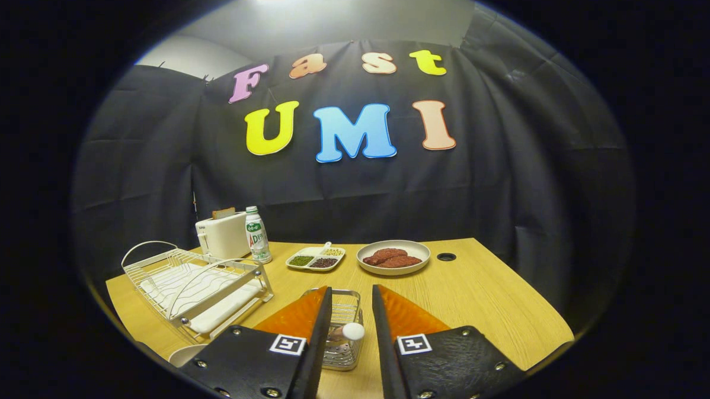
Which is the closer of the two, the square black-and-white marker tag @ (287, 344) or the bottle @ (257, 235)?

The square black-and-white marker tag is closer.

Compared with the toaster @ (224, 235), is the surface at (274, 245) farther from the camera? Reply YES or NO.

YES.

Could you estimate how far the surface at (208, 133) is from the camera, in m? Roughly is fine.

0.85 m or so.

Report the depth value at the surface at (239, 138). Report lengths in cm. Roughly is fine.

Around 84 cm.

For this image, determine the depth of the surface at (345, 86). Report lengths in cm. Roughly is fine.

About 80 cm from the camera.

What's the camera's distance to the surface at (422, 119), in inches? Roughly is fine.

Roughly 31 in.

